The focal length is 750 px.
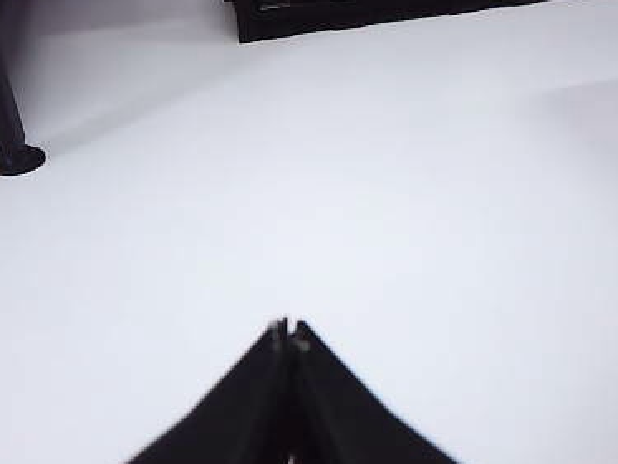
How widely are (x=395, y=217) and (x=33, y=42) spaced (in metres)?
0.365

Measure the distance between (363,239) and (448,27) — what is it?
270mm

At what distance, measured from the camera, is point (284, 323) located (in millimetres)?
136

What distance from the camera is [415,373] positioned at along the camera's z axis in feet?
0.895

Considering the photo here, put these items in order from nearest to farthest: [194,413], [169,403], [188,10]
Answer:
[194,413] < [169,403] < [188,10]

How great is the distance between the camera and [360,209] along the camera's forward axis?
35.9 cm

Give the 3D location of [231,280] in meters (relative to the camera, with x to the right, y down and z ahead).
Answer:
(-0.033, 0.021, 0.321)

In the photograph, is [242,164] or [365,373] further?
[242,164]

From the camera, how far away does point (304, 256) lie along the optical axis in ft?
1.090

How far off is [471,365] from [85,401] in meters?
0.138

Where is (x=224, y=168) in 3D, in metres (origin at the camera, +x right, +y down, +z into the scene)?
(-0.045, -0.034, 0.399)

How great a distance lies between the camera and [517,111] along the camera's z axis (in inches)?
17.01

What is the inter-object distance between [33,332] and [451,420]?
16.5 centimetres

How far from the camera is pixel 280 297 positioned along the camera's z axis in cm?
31.0

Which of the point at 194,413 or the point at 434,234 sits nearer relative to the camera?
the point at 194,413

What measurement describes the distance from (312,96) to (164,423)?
25.9 centimetres

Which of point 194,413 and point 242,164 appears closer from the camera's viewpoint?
point 194,413

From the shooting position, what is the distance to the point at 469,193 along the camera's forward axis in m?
0.366

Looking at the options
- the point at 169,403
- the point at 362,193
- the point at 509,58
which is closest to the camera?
the point at 169,403

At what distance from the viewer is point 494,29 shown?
538 millimetres

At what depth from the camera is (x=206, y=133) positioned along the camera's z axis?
433 millimetres

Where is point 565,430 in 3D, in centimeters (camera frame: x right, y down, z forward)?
(8.3, 6.4, 25.0)

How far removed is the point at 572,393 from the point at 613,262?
7.9 cm
